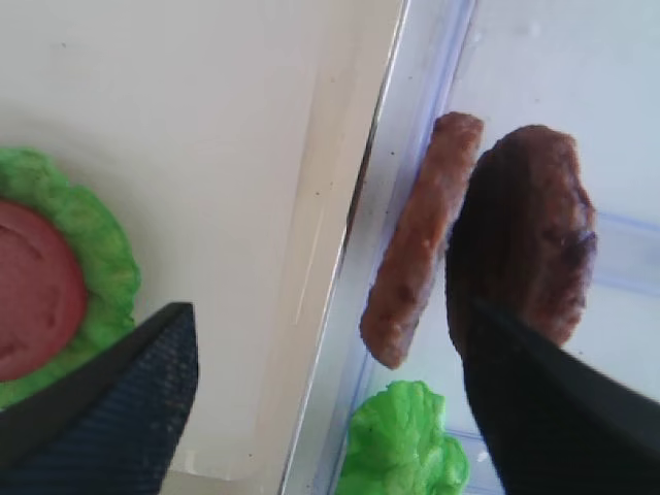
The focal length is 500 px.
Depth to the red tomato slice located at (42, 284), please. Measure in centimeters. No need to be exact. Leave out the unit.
20

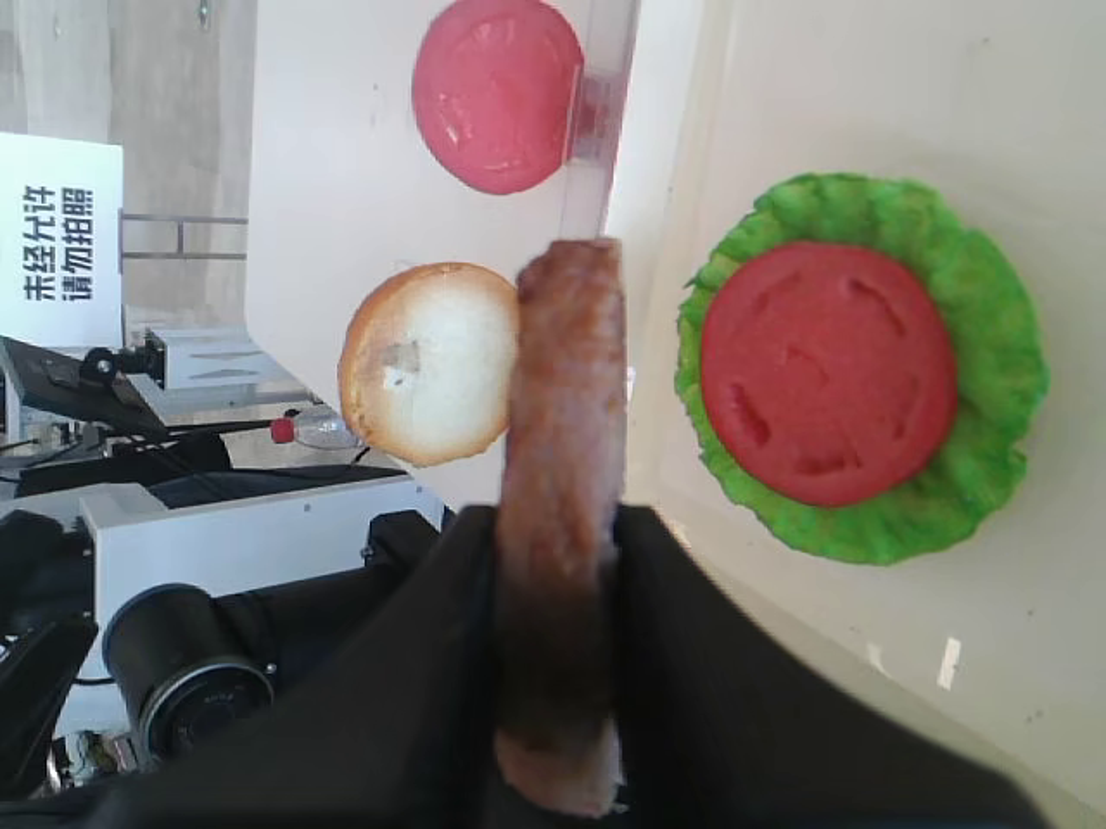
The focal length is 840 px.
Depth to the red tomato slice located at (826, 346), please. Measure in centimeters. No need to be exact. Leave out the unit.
25

